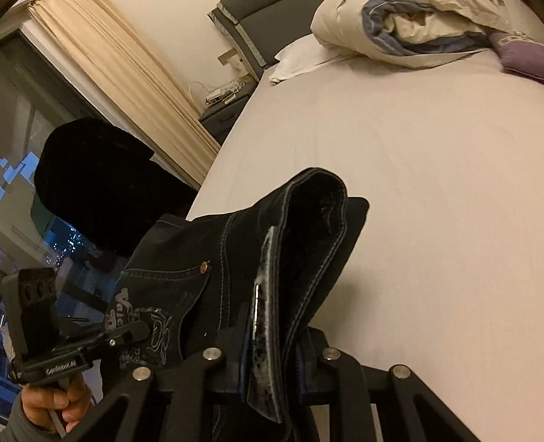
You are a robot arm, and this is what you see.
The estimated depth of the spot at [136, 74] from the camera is 1.42 m.
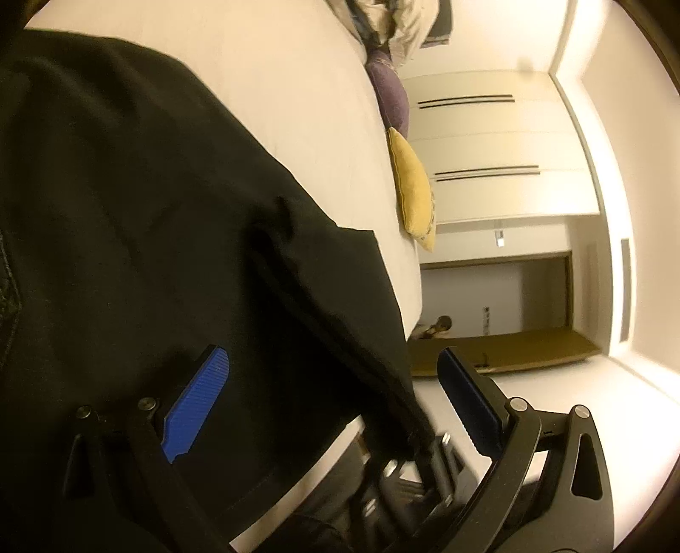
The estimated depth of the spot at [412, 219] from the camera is 0.95 m.
